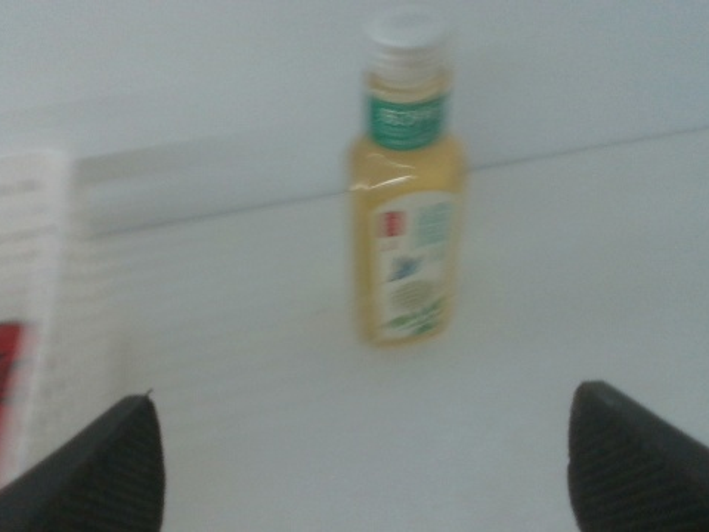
**Of the two, the surface at (350, 167) and the surface at (56, 138), which is closest to the camera?**
The surface at (350, 167).

**Depth reading at the surface at (161, 34)?**
About 425 mm.

**Nearer to camera: the surface at (358, 466), or the surface at (498, 89)?**
The surface at (358, 466).

**What's the camera's distance to the surface at (49, 70)?**
About 427 mm.

**How far is the surface at (420, 489) from the surface at (498, 89)?**
About 301 mm.

